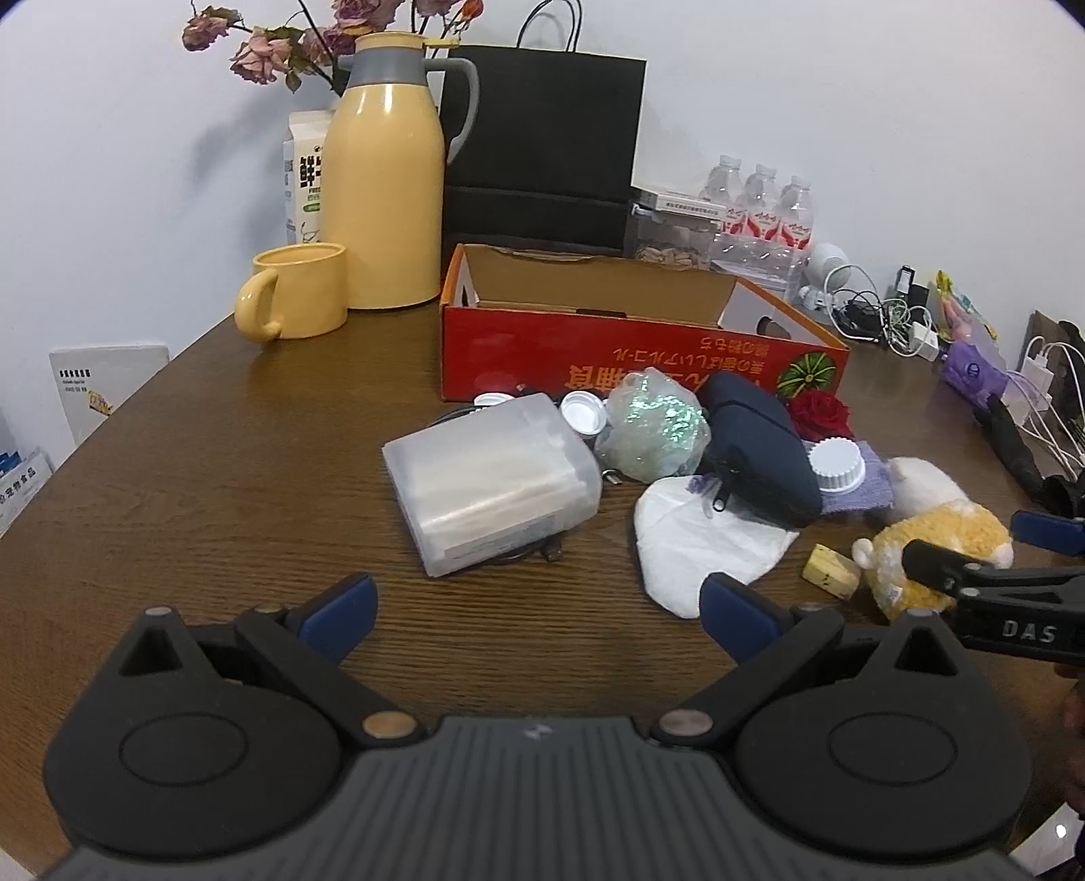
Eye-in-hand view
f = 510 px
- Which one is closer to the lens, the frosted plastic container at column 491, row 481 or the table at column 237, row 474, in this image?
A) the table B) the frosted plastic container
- B) the frosted plastic container
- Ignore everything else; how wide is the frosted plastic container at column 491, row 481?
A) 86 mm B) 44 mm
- A) 86 mm
